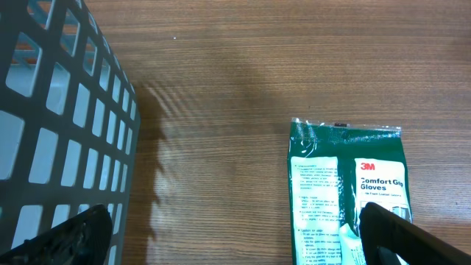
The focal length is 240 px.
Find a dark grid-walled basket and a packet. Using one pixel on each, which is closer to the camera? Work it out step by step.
Dark grid-walled basket: at (71, 118), depth: about 14.2 cm
Packet: at (347, 168), depth: about 26.7 cm
Comparison: 14.2 < 26.7
Closer to the camera: dark grid-walled basket
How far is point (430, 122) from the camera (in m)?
0.30
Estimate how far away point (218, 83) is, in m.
0.31
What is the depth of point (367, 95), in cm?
30.8
